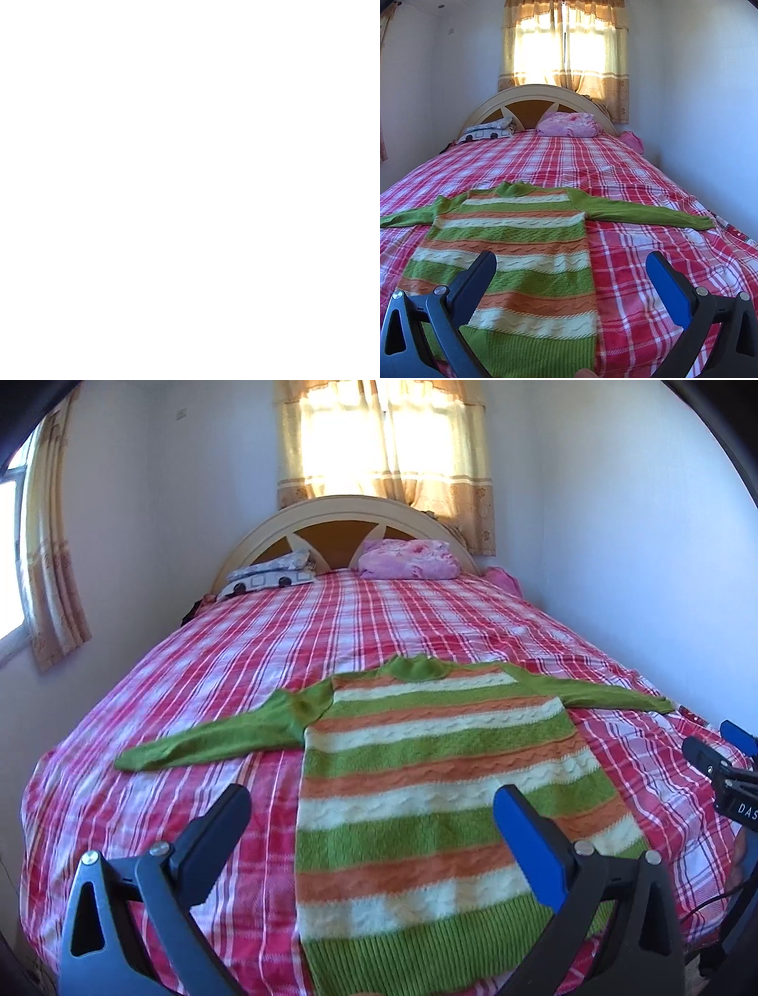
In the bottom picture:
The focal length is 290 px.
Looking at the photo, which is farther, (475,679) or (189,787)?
(475,679)

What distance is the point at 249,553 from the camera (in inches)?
63.88

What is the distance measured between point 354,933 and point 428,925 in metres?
0.065

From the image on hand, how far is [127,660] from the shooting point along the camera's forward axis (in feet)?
4.240

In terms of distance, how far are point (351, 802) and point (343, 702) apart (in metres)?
0.205

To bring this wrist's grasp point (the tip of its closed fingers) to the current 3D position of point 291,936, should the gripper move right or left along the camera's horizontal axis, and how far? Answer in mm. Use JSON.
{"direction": "left", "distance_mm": 71}

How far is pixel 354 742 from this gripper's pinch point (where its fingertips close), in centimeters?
25.9

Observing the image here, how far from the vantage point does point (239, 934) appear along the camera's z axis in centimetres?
18.8

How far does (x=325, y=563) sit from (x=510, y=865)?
1886 mm

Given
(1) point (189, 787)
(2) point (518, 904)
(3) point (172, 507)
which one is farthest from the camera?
(3) point (172, 507)

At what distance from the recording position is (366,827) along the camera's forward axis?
0.280 m

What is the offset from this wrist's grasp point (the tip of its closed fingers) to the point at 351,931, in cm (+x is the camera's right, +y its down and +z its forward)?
(-1.6, 16.5, 6.4)

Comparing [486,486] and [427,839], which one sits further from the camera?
[486,486]

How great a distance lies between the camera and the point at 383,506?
4.998ft

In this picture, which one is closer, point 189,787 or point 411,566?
point 189,787

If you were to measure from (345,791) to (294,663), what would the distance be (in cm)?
38.2

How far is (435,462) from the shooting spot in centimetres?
140.0

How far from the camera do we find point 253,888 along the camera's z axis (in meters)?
0.231

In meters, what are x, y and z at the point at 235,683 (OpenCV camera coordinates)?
(-0.286, -0.039, 0.570)

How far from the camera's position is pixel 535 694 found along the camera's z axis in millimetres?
437

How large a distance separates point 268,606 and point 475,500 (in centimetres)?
157.8

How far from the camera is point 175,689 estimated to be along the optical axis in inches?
22.62

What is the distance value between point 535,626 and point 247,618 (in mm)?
1020

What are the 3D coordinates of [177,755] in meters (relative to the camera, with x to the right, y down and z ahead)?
(-0.303, 0.083, 0.376)

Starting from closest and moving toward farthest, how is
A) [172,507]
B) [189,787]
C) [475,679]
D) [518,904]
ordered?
1. [518,904]
2. [189,787]
3. [475,679]
4. [172,507]

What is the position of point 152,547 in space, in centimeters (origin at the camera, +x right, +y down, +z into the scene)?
(-159.2, -113.4, 143.8)

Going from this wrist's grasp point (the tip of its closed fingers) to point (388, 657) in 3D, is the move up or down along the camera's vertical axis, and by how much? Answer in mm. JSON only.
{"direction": "up", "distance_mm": 135}
